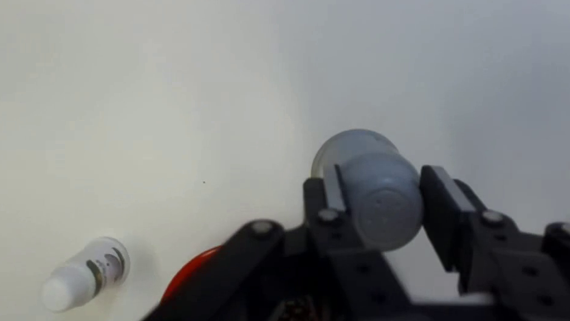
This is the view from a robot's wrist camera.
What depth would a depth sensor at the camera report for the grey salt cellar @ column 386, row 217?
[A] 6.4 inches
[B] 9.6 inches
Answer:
A
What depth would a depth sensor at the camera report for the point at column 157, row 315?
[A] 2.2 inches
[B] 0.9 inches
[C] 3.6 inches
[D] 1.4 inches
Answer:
C
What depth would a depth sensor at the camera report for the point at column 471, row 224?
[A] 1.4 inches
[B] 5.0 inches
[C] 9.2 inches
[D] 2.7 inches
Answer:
B
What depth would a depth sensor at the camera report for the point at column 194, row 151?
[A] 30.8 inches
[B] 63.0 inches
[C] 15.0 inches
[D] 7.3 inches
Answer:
C
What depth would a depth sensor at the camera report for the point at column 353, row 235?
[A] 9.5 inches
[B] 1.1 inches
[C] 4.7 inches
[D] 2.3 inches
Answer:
C
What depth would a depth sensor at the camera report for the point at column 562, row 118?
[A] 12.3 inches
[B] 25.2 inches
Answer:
A
